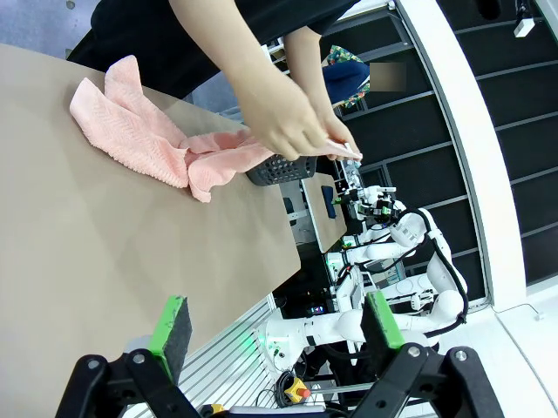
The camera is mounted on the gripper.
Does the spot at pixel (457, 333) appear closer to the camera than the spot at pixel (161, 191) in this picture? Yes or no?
No.
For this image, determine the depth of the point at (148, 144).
Approximately 24.2 inches.
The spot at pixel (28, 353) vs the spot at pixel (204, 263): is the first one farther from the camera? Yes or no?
No.
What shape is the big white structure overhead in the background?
It is a long, gently curved band.
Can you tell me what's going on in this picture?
A person's hands are handling pink cloth and a dark basket at a tan table, with white robot arms in the background and black and green gripper fingers at the edge of the view.
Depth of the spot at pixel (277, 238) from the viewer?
Approximately 45.1 inches.
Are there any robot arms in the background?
Yes, white ones.
